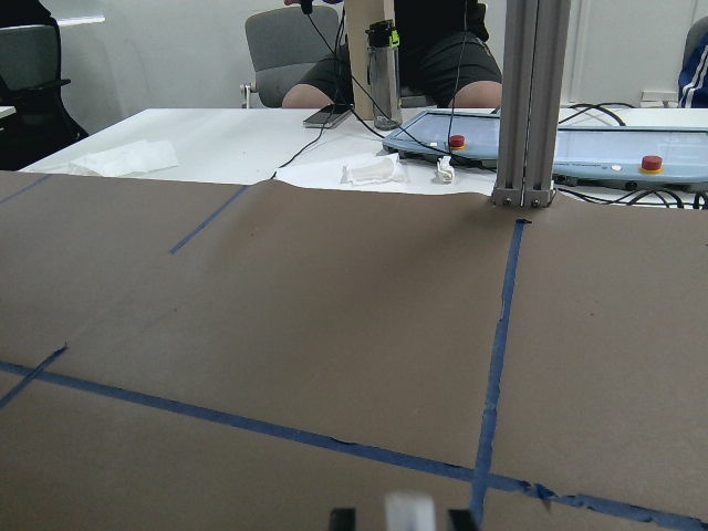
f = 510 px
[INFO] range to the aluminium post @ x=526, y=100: 0.55 m
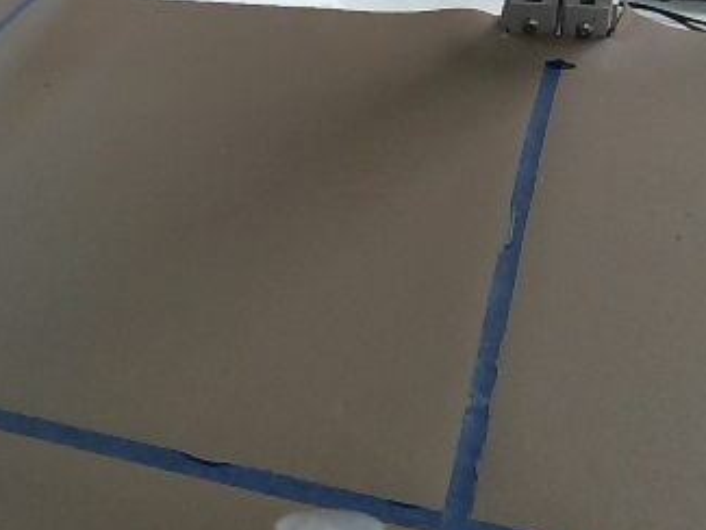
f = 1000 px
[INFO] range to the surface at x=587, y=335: 0.45 m
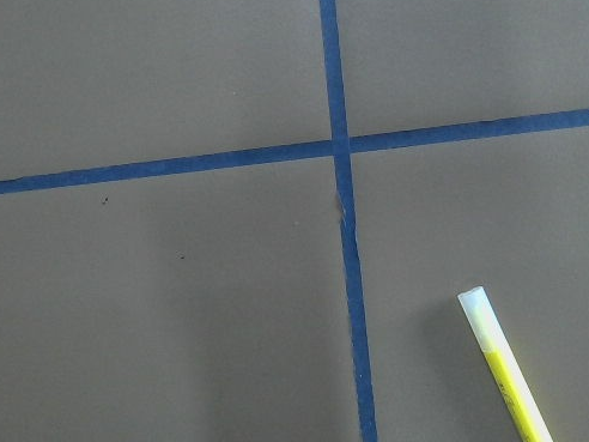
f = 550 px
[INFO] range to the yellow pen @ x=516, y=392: 0.32 m
